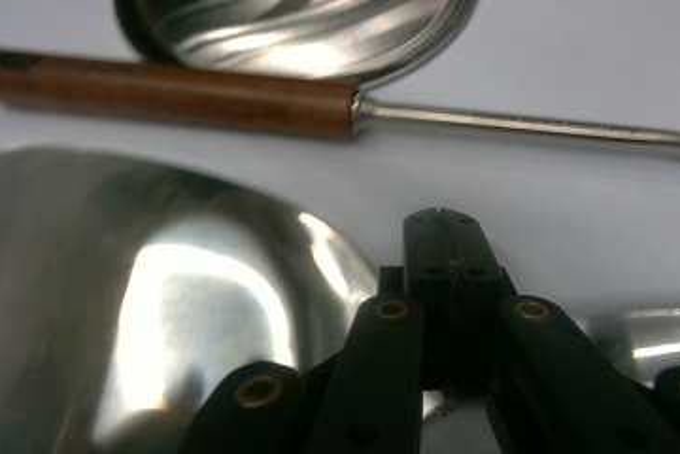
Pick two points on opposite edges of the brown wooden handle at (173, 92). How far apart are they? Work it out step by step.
Real span ≈ 1.7 cm
Opposite edges: (171, 119), (177, 64)
Span in the image = sqrt((177 - 171)^2 + (119 - 64)^2) = 55 px
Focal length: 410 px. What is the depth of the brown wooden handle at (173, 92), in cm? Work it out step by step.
Distance from the camera = focal length * real span / span in the image = 410 * 1.7 / 55 = 12.7 cm
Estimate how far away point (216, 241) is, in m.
0.097
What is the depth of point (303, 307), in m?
0.091
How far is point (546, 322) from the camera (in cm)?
6.9
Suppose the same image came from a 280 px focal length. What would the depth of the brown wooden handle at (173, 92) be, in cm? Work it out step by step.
Distance from the camera = focal length * real span / span in the image = 280 * 1.7 / 55 = 8.7 cm
